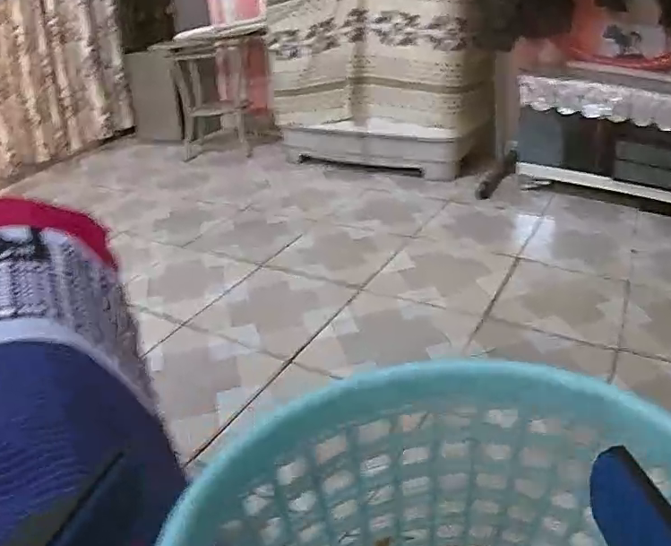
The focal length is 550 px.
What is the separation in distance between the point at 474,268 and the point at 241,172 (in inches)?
44.86

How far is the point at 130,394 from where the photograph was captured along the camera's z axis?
349 millimetres

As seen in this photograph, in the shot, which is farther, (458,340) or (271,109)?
(271,109)

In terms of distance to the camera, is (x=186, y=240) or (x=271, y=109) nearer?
(x=186, y=240)

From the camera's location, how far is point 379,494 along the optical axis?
11.39 inches

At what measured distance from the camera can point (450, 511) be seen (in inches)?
11.98

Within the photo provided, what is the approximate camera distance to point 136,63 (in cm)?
259.8

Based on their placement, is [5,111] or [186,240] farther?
[5,111]

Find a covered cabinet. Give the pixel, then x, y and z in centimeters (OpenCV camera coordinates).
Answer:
(379,42), at (14.2, -78.0, 175.4)

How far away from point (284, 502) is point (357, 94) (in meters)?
1.795

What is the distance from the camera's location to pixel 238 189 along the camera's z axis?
197.4cm

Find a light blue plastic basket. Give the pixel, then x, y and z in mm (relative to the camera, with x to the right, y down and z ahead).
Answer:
(451, 509), at (68, 141, 304)

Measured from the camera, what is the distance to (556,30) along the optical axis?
166.7cm

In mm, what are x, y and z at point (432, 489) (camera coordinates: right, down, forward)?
(55, 124, 296)

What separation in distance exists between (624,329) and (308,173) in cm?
132.7

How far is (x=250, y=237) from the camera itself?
160.7 cm

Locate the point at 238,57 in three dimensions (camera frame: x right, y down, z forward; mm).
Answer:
(-461, -1012, 2440)

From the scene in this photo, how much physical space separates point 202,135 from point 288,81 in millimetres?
833

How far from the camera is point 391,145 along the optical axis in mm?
1915
